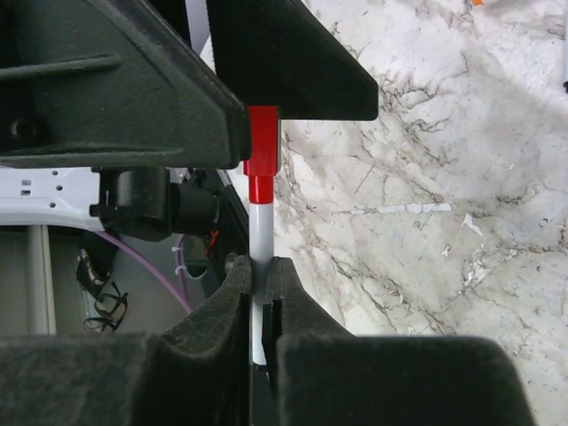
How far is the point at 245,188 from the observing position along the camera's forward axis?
0.47 meters

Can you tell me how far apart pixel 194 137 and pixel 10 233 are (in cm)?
298.6

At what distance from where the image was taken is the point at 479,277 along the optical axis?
0.25 metres

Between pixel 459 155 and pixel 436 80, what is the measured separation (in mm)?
65

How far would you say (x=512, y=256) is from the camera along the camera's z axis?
9.43 inches

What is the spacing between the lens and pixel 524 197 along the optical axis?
0.784 feet

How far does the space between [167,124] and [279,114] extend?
5.0cm

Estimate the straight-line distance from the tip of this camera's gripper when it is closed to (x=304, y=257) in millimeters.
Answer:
231

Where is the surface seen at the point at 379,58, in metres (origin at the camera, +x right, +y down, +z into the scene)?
(0.084, -0.136, 0.337)

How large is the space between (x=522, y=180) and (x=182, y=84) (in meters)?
0.23

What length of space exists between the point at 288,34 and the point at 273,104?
0.03 metres

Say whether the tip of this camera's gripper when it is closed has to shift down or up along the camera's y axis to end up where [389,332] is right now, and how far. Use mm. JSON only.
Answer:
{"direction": "down", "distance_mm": 74}

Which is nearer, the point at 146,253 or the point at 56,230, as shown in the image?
the point at 146,253

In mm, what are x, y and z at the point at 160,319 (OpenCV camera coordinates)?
(-192, 166, 593)

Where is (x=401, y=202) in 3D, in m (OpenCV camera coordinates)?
(0.093, -0.008, 0.304)

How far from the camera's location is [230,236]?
470mm

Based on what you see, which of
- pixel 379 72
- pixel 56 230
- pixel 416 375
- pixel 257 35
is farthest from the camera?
pixel 56 230

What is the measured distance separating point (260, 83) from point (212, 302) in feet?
0.29

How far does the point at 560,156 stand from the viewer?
0.744ft

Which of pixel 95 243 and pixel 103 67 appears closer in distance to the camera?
pixel 103 67

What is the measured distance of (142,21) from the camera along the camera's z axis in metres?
0.08

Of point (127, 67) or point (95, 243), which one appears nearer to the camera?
point (127, 67)

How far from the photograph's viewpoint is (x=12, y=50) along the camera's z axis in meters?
0.10

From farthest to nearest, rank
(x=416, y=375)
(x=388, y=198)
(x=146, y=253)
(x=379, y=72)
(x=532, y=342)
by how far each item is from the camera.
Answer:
1. (x=146, y=253)
2. (x=379, y=72)
3. (x=388, y=198)
4. (x=532, y=342)
5. (x=416, y=375)

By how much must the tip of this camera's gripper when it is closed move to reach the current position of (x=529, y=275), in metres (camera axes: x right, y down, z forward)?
(0.156, 0.019, 0.083)

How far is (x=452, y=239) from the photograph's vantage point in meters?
0.27

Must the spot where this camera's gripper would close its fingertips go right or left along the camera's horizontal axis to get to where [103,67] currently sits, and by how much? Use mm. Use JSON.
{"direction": "left", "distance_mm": 36}
